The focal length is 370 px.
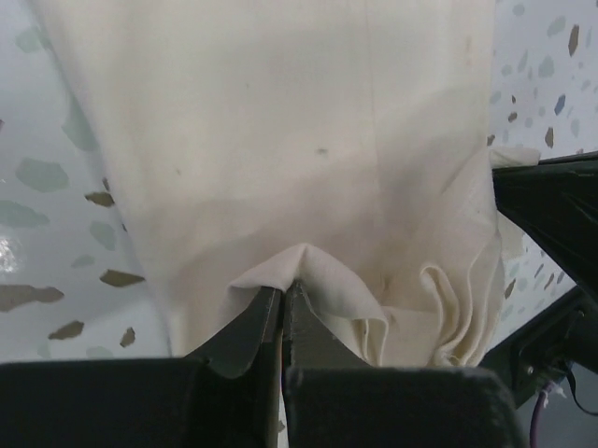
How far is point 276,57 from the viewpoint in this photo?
163mm

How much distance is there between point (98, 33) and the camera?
12.9cm

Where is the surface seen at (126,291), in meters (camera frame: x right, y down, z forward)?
(-0.081, 0.029, 0.163)

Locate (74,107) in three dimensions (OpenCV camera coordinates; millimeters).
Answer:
(-85, -44, 132)

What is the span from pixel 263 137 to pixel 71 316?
0.115 meters

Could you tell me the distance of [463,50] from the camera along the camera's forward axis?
21.7 cm

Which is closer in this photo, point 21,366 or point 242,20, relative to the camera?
point 21,366

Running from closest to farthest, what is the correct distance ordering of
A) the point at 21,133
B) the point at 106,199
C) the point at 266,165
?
1. the point at 21,133
2. the point at 106,199
3. the point at 266,165

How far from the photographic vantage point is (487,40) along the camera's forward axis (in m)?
0.224

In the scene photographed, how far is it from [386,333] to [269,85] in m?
0.136

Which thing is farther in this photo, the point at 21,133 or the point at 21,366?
the point at 21,133

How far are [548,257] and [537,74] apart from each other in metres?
0.187

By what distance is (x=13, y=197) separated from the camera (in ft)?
0.432

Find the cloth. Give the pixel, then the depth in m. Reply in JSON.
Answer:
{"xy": [308, 140], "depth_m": 0.182}

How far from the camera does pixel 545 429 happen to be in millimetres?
484

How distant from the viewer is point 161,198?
6.12 inches

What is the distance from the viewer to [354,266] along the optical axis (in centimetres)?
22.1
